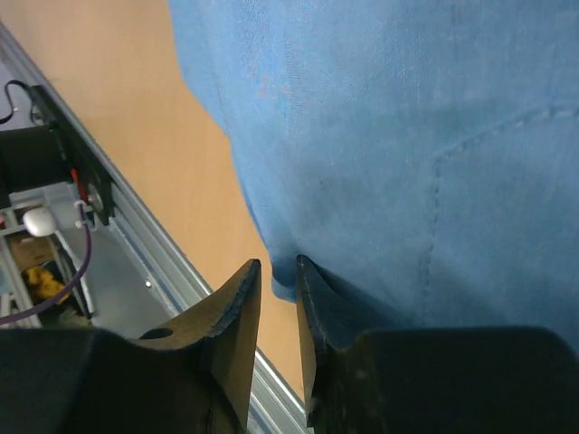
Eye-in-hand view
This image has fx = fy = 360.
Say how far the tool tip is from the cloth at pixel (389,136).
0.074 metres
